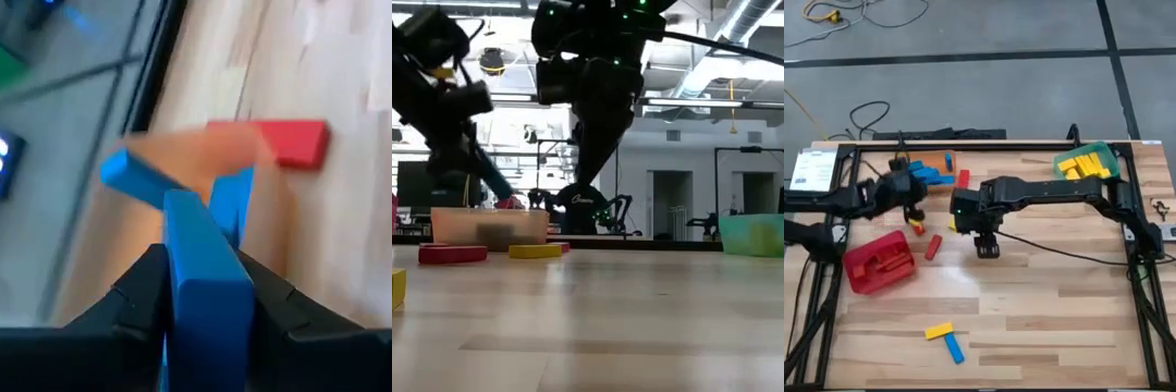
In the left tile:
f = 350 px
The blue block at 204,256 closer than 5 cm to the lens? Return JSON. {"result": false}
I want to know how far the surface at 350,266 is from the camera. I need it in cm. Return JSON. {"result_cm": 19.8}
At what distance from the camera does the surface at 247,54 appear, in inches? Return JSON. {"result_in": 11.7}
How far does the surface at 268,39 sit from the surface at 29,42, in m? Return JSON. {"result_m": 2.999}
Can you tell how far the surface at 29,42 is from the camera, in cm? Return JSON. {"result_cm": 270.3}
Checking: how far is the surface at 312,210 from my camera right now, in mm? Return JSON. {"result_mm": 221}
